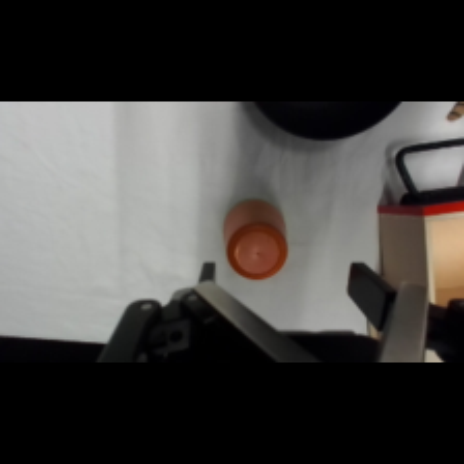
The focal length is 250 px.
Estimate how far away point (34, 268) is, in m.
0.36
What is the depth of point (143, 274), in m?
0.36
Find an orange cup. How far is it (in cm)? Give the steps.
Position in the image: (255, 230)
Edge pixels: (226, 240), (284, 240)
Size in the image = 284 - 226 = 58 px
Actual size ≈ 5.9 cm
Distance from the camera = focal length · actual size / size in the image = 250 · 5.9 / 58 = 25.4 cm
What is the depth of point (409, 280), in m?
0.28
